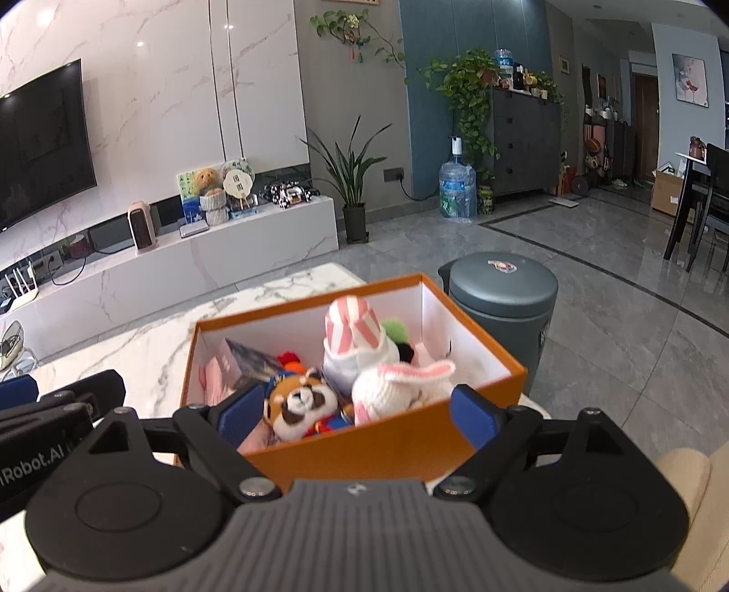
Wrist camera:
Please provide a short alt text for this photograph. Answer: A robotic gripper faces an open box of plush toys in a modern living space with marble-patterned walls.
Quick one: the point at (x=639, y=178) or the grey round stool located at (x=505, y=296), which is farther out from the camera? Answer: the point at (x=639, y=178)
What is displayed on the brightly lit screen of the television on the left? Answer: The television screen is not lit; it is dark and shows no programme.
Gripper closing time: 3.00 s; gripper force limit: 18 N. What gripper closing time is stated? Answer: 3.00 s
How far from the camera would you say the brown-and-white raccoon-like plush located at (x=298, y=403) is (centimeters)? Answer: 30.7 centimetres
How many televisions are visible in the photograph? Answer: There is one television visible.
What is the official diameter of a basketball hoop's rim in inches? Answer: 18 inches
